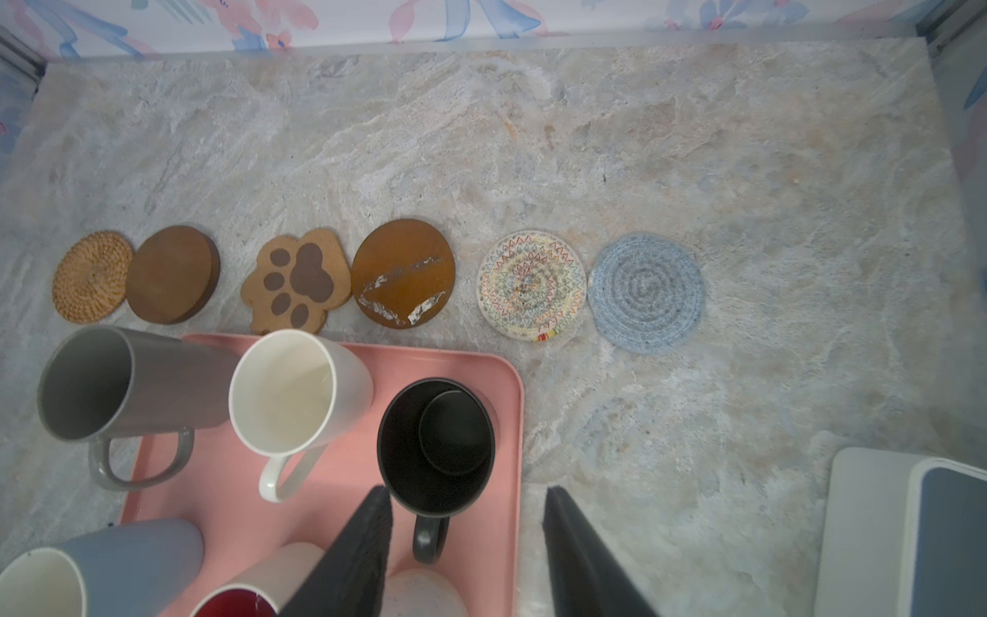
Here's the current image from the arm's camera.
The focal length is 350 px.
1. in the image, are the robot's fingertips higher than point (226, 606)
Yes.
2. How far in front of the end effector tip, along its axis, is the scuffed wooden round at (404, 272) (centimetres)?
It's 28 cm.
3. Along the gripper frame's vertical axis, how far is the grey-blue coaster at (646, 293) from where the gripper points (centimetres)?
You'd move 5 cm down.
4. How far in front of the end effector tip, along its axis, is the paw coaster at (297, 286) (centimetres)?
It's 28 cm.
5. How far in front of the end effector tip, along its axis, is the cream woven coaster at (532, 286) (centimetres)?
It's 26 cm.
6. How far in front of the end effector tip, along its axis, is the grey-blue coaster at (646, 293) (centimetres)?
It's 24 cm.
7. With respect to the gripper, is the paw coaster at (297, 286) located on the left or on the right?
Left, as far as I can tell.
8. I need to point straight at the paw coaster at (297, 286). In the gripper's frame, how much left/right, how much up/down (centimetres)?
Move the gripper 19 cm left and 6 cm down.
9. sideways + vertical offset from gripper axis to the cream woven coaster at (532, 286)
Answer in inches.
Go 2 in right and 2 in down.
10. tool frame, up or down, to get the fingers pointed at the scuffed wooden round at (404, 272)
Shift down.
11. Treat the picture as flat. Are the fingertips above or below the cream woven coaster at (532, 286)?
In the picture, the fingertips are below the cream woven coaster at (532, 286).
